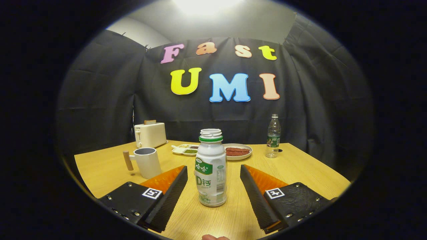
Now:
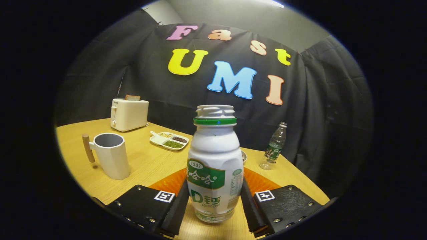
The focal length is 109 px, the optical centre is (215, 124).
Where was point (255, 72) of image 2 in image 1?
[246, 75]
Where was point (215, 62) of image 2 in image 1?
[210, 76]
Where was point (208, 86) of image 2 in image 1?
[210, 99]
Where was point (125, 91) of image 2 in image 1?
[140, 117]
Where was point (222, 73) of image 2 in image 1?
[218, 84]
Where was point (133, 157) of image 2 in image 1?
[162, 163]
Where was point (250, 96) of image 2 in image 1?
[248, 98]
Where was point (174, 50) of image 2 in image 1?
[171, 73]
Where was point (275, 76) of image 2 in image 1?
[266, 73]
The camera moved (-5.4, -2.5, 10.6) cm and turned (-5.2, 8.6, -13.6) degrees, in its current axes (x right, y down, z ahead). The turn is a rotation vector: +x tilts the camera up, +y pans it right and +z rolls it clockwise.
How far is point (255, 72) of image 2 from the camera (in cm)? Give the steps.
Match in image 1: (246, 75)
Lens distortion: too large to triangulate
Depth ~ 72.2 cm
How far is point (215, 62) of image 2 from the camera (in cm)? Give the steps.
Match in image 1: (210, 76)
Lens distortion: too large to triangulate
Depth ~ 70.9 cm
